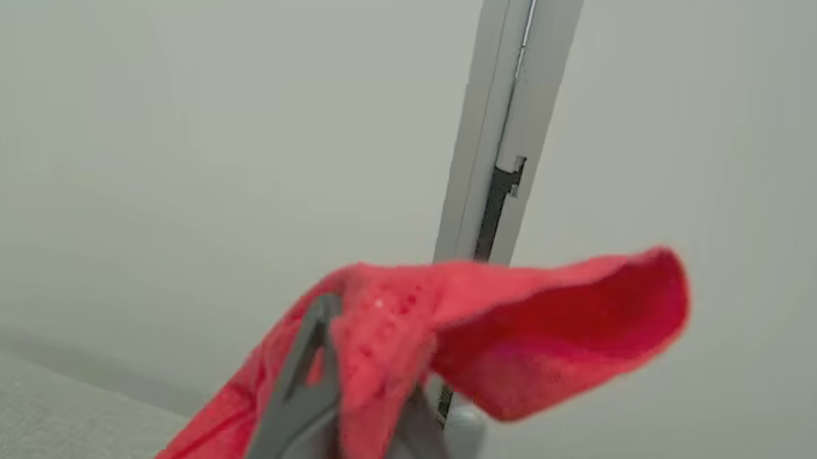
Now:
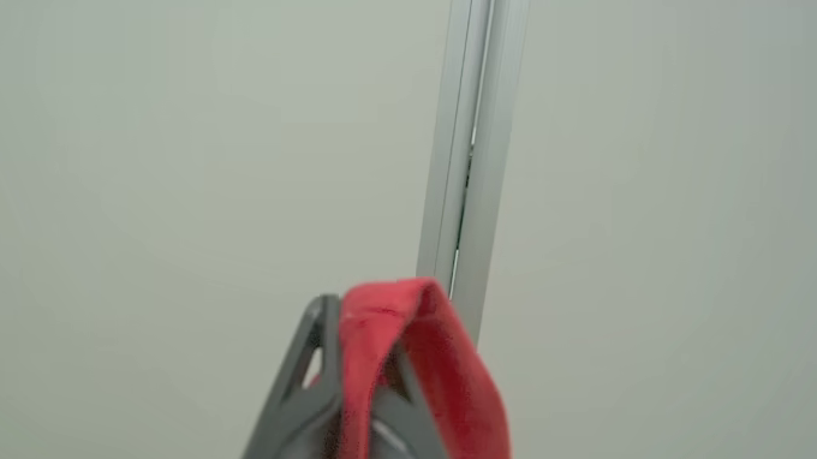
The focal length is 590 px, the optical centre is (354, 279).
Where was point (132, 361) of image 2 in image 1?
[119, 54]
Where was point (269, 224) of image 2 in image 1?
out of view
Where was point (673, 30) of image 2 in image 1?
out of view
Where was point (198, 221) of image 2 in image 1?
out of view
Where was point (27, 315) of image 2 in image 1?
out of view
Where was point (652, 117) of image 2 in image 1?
out of view
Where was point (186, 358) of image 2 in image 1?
[185, 45]
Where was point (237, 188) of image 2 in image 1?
out of view
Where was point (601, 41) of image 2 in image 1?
out of view
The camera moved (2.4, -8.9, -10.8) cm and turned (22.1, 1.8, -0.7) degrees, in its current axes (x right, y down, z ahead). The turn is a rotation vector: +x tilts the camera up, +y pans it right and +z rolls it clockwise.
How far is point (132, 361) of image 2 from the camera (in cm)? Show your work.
Match in image 1: (119, 54)
Lens distortion: small
With the camera's turn undone = (119, 54) rotated by (-22.1, -1.8, 0.7) degrees = (115, 288)
Disparity in y = 288 − 361 = -73 px
Pixels from centre = 288 − 279 = 9 px
Depth = (focal length × move down − pixels from centre × move ahead) / disparity = (590 × (-8.9) − 9 × (-10.8)) / (-73) = (-5251 − (-97.2)) / (-73) = -5153.8 / (-73) = 70.6 cm
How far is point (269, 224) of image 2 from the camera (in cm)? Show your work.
Match in image 1: out of view, so can't triangulate
Depth by eye ≈ 63.0 cm
